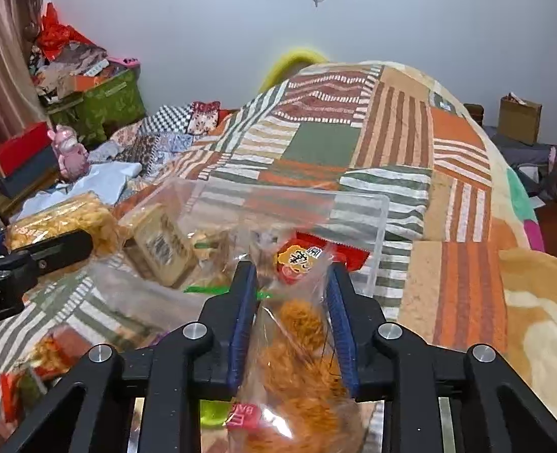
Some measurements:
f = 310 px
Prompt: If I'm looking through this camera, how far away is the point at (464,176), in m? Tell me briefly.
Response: Roughly 0.392m from the viewpoint.

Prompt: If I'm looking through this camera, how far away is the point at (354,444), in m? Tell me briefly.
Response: Roughly 0.172m from the viewpoint.

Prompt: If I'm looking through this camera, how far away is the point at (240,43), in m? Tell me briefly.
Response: Roughly 1.419m from the viewpoint.

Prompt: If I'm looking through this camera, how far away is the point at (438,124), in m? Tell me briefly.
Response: Roughly 0.495m from the viewpoint.

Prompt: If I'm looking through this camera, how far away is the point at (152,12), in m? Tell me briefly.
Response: Roughly 1.360m from the viewpoint.

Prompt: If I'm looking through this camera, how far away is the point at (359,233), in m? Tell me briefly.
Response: Roughly 0.353m from the viewpoint.

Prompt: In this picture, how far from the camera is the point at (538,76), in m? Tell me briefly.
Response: I'd say 1.087m.

